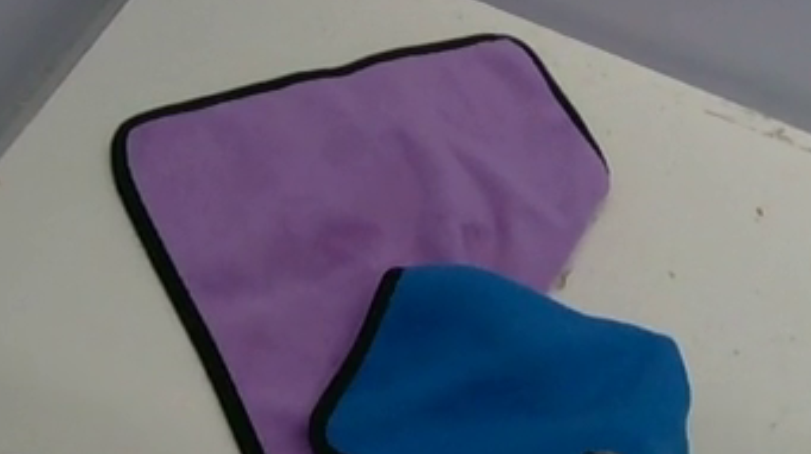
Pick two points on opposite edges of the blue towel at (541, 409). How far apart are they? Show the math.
Real size ≈ 16.2 cm
Edge pixels: (342, 367), (687, 441)
Apparent size = √((687 - 342)² + (441 - 367)²) = 353 px
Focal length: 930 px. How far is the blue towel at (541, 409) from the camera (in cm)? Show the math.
Depth = focal length × real size / apparent size = 930 × 16.2 / 353 = 42.7 cm
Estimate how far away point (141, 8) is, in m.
0.576
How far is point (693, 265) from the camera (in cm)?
54.1
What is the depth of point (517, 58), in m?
0.595
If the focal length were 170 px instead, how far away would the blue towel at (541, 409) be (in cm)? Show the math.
Depth = focal length × real size / apparent size = 170 × 16.2 / 353 = 7.8 cm
